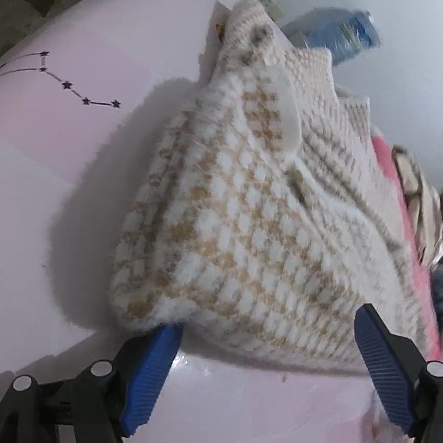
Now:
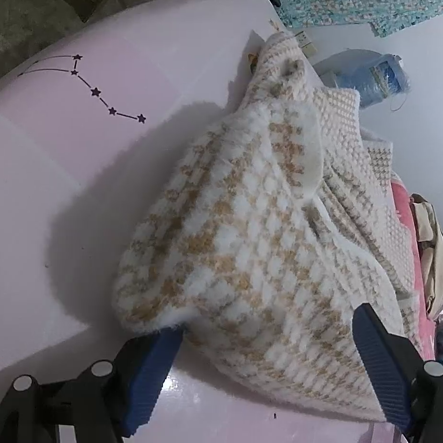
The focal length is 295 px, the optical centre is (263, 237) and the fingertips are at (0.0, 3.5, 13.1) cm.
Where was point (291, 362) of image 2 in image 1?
[292, 328]
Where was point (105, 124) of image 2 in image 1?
[81, 117]
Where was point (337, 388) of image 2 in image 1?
[340, 346]
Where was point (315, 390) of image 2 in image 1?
[319, 350]
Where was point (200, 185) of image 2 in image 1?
[178, 169]
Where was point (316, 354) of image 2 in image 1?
[314, 316]
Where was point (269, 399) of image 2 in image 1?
[277, 365]
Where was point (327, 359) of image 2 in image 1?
[326, 319]
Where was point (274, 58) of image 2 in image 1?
[241, 26]
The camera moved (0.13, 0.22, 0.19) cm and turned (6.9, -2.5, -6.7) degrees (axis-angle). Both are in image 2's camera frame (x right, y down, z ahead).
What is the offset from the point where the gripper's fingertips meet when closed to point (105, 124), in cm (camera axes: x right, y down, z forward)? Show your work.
Match in image 1: (81, 117)
Lens distortion: too large to triangulate
Estimated depth ≈ 12.0 cm
Right of the camera ≈ -7.6 cm
Down from the camera ≈ -5.4 cm
From the fingertips = (right, down, depth) - fingertips = (-7.6, -5.4, 12.0) - (0.0, 3.5, 13.1) = (-7.6, -8.9, -1.1) cm
Between the fingers? no
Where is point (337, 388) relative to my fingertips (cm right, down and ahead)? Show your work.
Match in image 1: (340, 346)
Lens distortion: too large to triangulate
Estimated depth ≈ 16.7 cm
Right of the camera ≈ 4.7 cm
Down from the camera ≈ 9.7 cm
From the fingertips = (right, down, depth) - fingertips = (4.7, 9.7, 16.7) - (0.0, 3.5, 13.1) = (4.7, 6.2, 3.6) cm
Between the fingers? no
